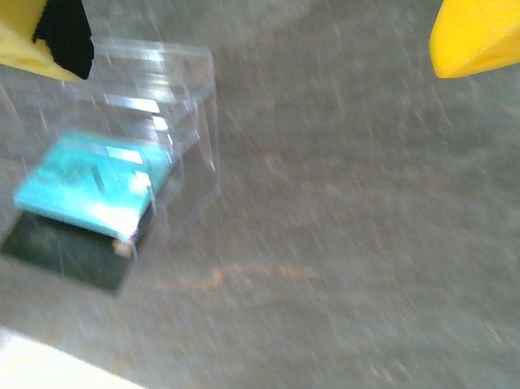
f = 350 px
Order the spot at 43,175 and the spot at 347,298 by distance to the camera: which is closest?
The spot at 43,175.
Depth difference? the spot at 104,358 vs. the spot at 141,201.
Around 32.0cm.
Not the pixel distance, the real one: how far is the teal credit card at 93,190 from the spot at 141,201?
Around 3.4cm.
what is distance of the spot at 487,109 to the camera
Around 17.6cm.
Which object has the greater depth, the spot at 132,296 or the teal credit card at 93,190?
The spot at 132,296.
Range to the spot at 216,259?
Around 31.3cm.
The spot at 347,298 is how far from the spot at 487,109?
Around 17.2cm.
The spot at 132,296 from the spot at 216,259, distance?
Around 15.0cm.
